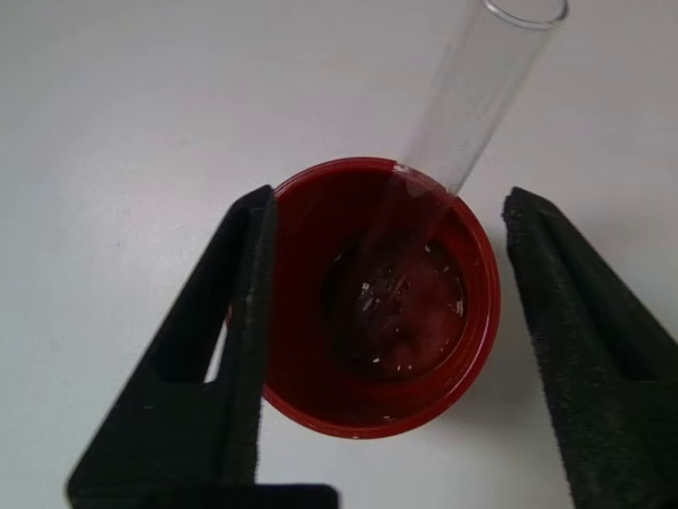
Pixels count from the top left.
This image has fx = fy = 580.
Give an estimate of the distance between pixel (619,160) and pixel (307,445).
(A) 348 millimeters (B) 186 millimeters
B
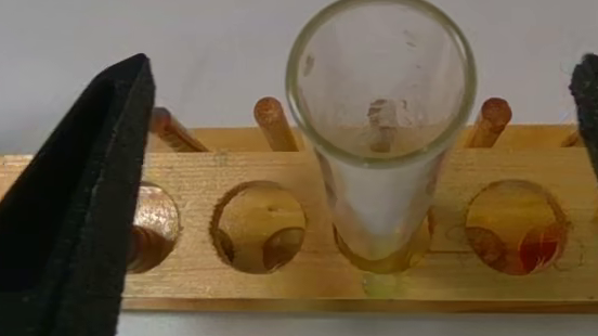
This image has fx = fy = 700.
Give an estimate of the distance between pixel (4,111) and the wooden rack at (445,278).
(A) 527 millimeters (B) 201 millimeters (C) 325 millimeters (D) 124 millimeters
B
